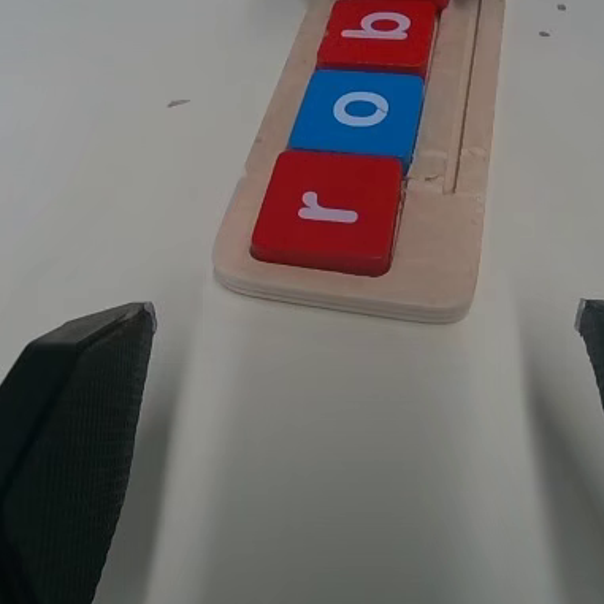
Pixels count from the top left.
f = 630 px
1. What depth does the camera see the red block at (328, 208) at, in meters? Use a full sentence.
The red block at (328, 208) is at a depth of 0.140 m.
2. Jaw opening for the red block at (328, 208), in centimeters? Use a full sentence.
To fit around the red block at (328, 208), the fingers should spread 3.0 cm.
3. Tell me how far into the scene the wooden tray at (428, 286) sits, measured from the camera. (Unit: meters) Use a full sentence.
The depth of the wooden tray at (428, 286) is 0.132 m.
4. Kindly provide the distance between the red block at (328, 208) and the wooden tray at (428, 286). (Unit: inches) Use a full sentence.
In the real scene, the red block at (328, 208) and the wooden tray at (428, 286) are separated by 1.1 in, point to point.
